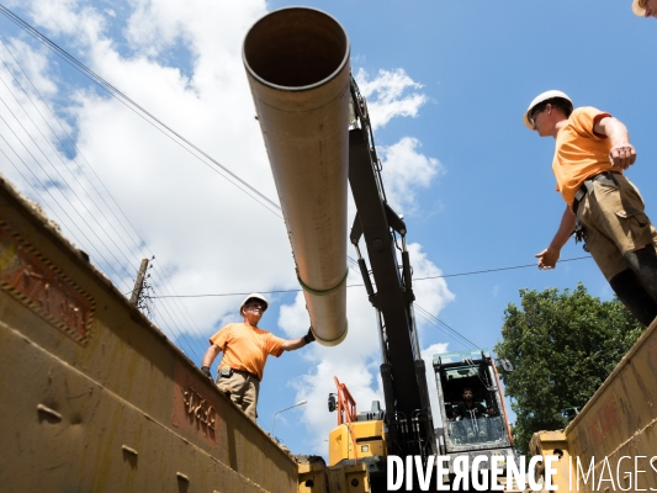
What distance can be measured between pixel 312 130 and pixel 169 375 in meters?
1.17

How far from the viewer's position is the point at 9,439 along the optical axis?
1295 mm

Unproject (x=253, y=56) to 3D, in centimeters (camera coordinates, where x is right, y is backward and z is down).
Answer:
(-33, -223, -83)

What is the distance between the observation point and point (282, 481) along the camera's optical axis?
3.48 m

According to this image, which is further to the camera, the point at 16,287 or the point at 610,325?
the point at 610,325

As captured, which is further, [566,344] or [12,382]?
[566,344]

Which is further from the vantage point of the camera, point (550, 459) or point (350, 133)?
point (350, 133)

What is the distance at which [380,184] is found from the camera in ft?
18.4

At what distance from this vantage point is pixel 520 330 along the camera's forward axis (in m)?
21.6

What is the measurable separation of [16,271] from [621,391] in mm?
2347

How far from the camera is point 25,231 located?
4.58ft

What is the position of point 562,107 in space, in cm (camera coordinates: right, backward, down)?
(148, -320, -88)

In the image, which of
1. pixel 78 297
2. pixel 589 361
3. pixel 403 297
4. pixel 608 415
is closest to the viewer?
pixel 78 297

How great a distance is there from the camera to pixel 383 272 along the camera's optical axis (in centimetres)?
583

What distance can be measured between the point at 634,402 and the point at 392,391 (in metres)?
4.39

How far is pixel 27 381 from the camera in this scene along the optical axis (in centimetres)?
137

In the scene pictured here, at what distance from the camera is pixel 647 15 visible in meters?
2.34

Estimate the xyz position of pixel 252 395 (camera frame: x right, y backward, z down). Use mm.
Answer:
(-669, -4498, 1302)

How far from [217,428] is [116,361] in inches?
37.1

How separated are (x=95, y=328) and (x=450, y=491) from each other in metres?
5.66

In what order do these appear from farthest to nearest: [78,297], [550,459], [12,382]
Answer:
1. [550,459]
2. [78,297]
3. [12,382]

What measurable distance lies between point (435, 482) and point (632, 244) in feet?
14.8

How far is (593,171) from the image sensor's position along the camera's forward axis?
2668mm
